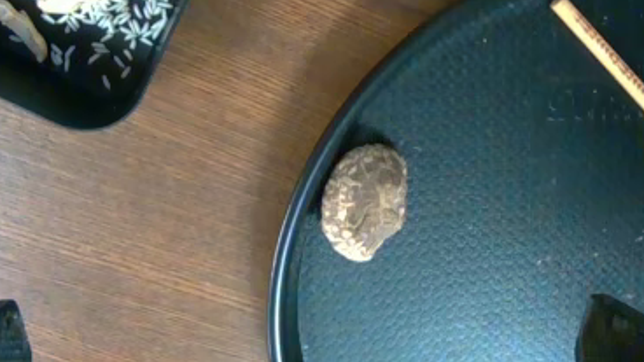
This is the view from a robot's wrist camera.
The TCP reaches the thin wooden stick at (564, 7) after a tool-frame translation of 121 mm to the right, 6 mm up and 196 mm forward.
